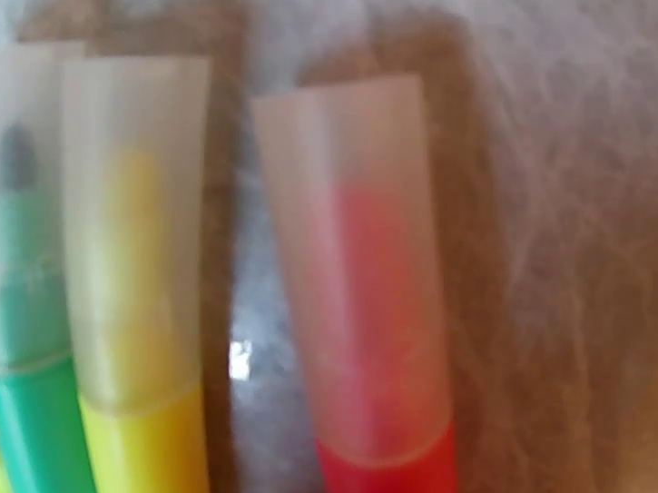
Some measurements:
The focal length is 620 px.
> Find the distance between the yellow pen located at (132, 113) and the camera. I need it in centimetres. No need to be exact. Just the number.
5
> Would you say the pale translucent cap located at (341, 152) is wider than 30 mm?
Nope
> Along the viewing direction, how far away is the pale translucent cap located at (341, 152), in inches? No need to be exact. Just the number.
2
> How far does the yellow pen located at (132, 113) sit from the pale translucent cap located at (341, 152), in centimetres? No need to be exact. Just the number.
2
